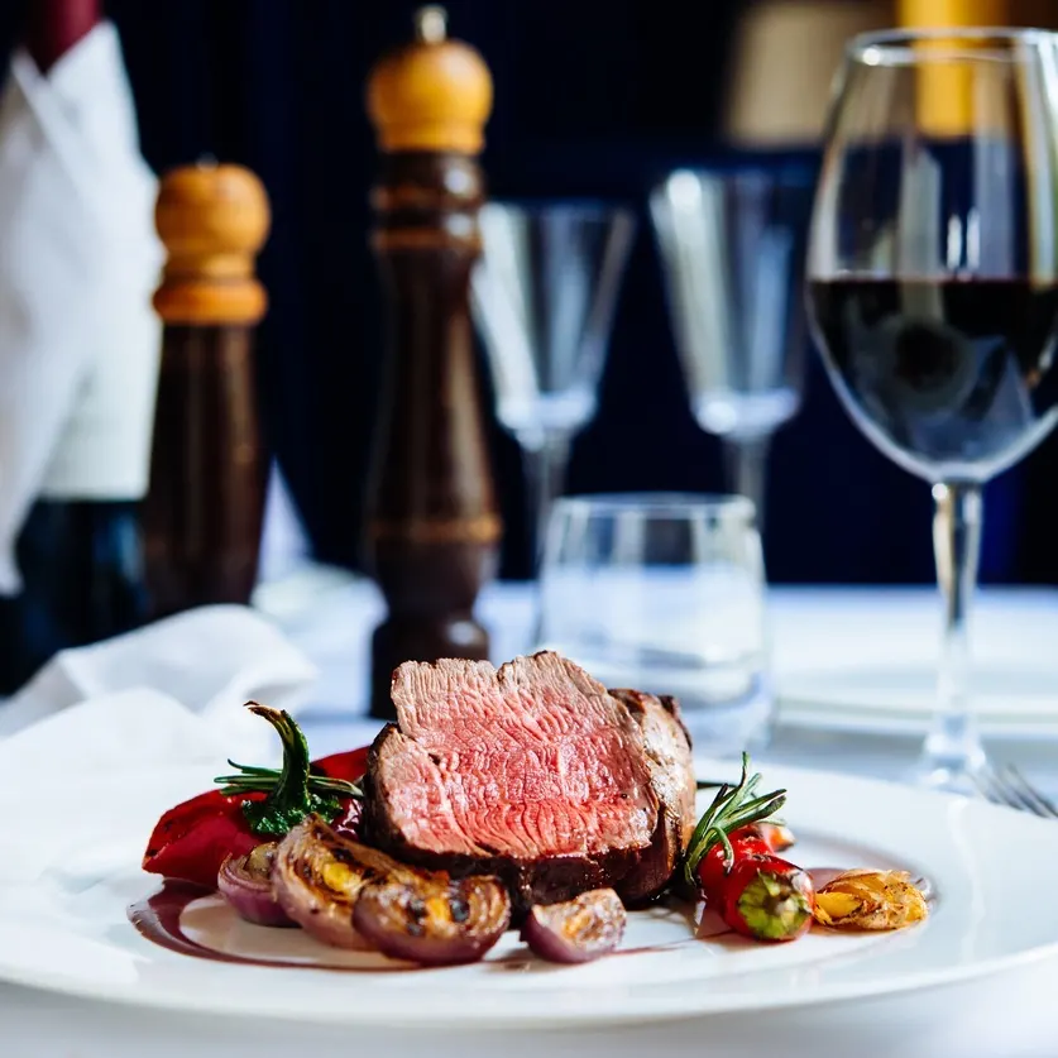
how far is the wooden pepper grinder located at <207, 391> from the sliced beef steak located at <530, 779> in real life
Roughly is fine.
35 cm
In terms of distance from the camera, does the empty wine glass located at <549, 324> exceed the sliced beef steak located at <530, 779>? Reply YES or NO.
YES
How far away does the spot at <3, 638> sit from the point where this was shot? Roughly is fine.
114 cm
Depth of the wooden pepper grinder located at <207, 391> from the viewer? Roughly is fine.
108 cm
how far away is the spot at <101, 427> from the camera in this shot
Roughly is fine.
111 cm
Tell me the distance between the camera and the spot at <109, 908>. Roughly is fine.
76 cm
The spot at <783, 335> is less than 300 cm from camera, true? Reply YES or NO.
YES
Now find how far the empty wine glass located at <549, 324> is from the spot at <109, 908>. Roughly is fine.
59 cm
